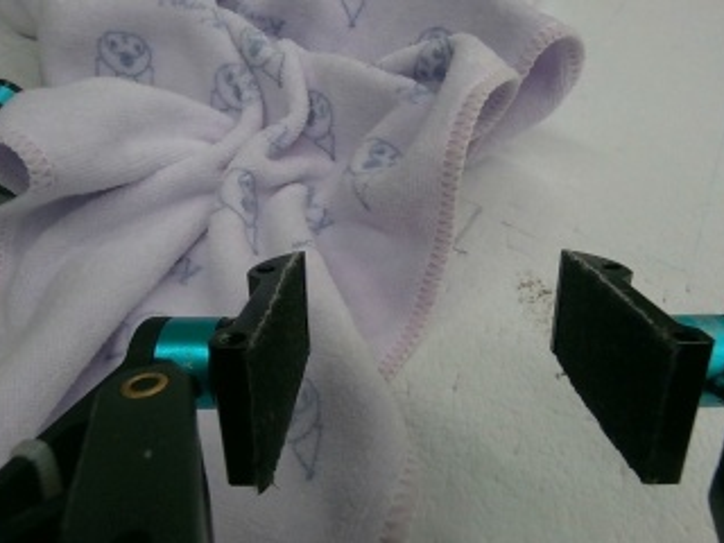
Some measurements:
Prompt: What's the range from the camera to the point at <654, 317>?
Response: about 7.2 cm

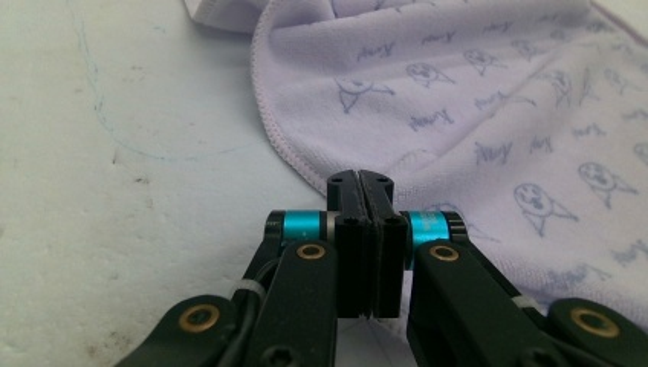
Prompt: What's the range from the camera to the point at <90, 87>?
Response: about 14.2 cm

